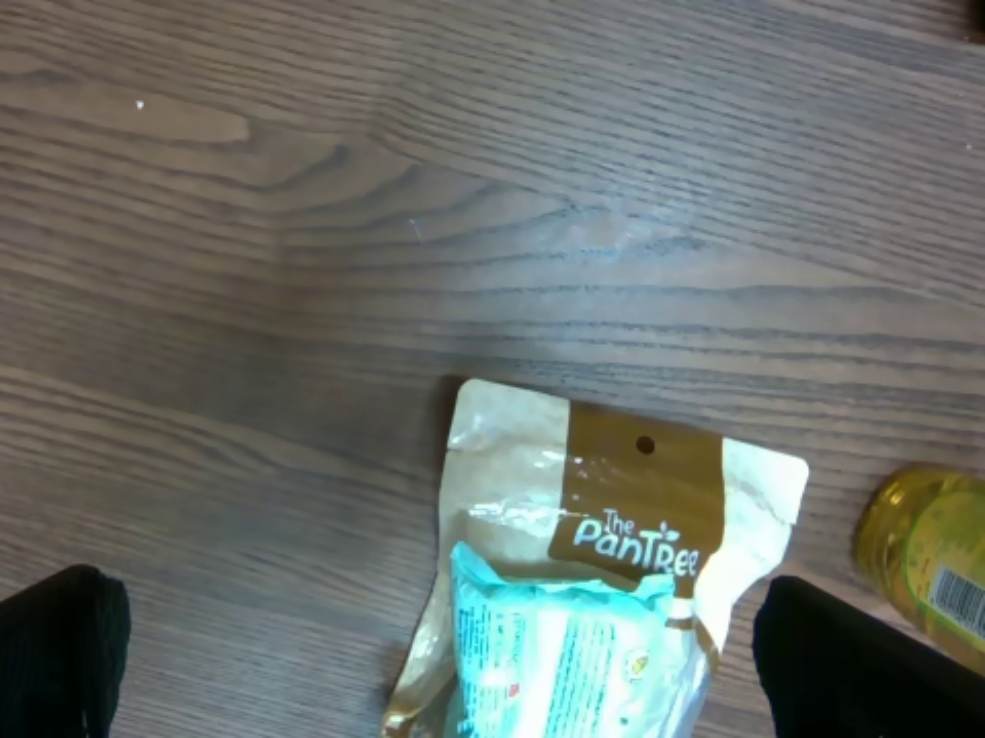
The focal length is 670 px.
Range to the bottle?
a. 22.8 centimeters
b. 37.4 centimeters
a
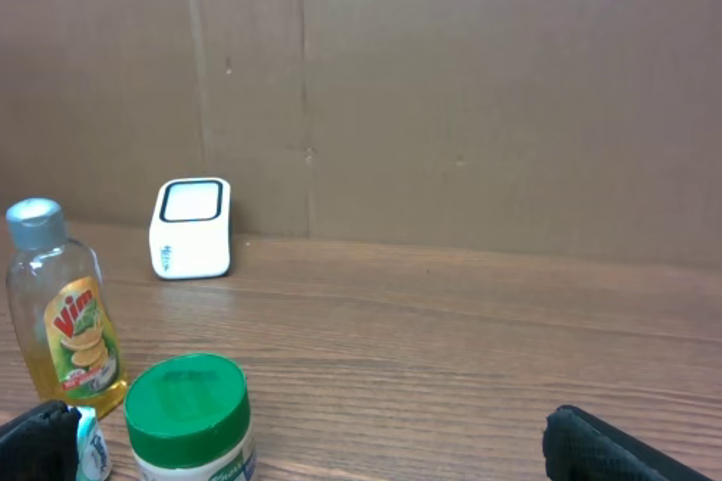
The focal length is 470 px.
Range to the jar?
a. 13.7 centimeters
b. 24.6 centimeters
b
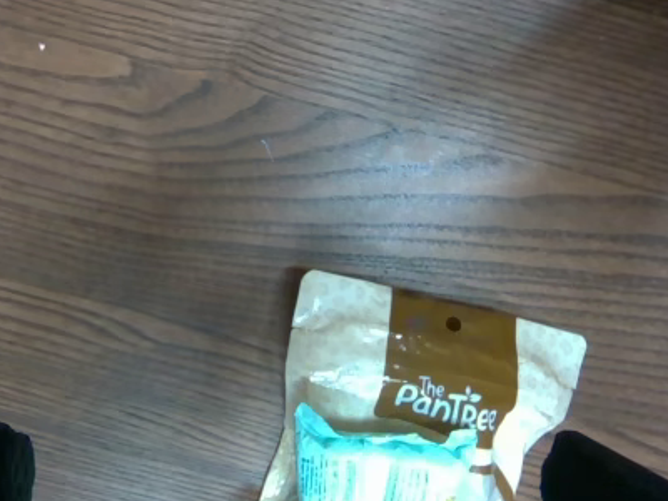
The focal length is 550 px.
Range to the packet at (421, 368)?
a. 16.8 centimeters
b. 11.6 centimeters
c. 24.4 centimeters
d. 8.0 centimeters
c
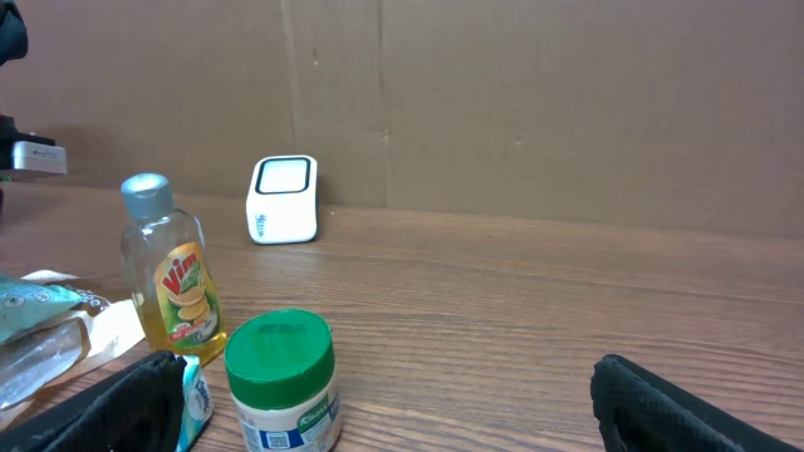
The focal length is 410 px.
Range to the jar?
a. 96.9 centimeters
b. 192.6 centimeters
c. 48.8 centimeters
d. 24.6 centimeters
d
